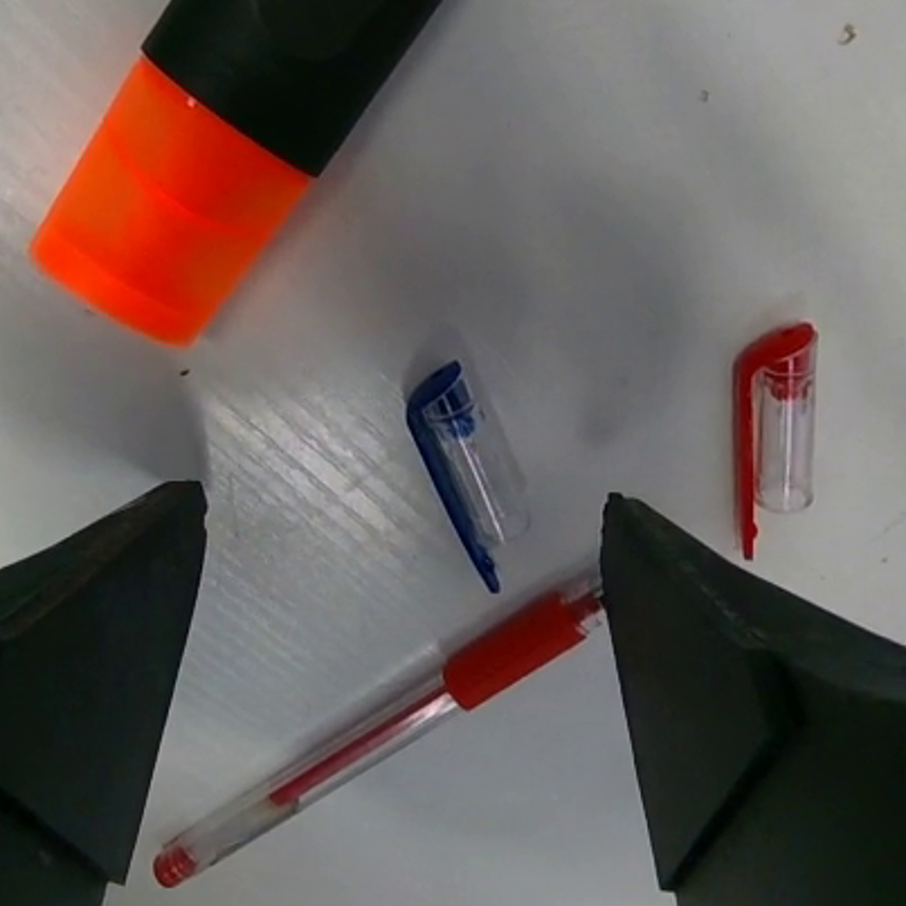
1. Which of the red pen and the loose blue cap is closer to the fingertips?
the loose blue cap
